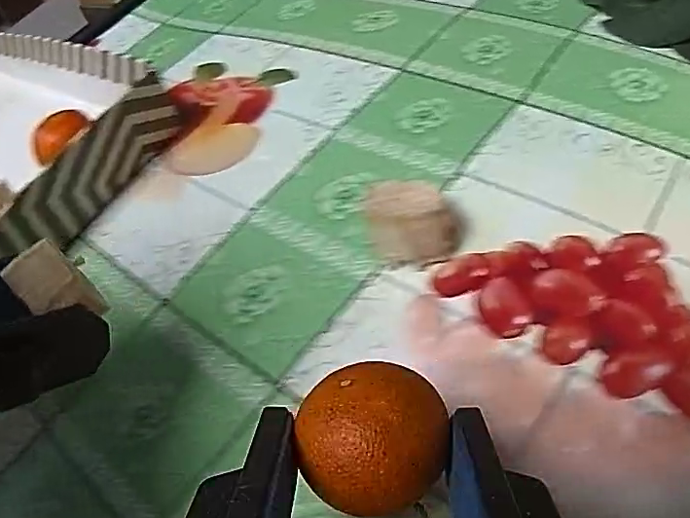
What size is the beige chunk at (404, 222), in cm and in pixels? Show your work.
Actual span: about 2.8 cm
Edge pixels: (366, 224), (459, 220)
Apparent span = sqrt((459 - 366)^2 + (224 - 220)^2) = 93 px
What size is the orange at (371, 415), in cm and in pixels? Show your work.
Actual span: about 3.0 cm
Edge pixels: (371, 361), (371, 515)
Apparent span = 515 - 361 = 154 px
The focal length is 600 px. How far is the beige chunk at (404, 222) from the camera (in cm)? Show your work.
Depth = focal length * actual span / apparent span = 600 * 2.8 / 93 = 18.1 cm
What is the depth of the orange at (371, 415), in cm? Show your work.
Depth = focal length * actual span / apparent span = 600 * 3.0 / 154 = 11.7 cm
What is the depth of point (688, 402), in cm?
13.6
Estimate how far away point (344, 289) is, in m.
0.185
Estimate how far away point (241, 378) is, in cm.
17.3
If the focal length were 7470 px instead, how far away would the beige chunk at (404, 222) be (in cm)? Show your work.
Depth = focal length * actual span / apparent span = 7470 * 2.8 / 93 = 224.9 cm
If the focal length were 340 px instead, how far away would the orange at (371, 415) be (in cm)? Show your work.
Depth = focal length * actual span / apparent span = 340 * 3.0 / 154 = 6.6 cm
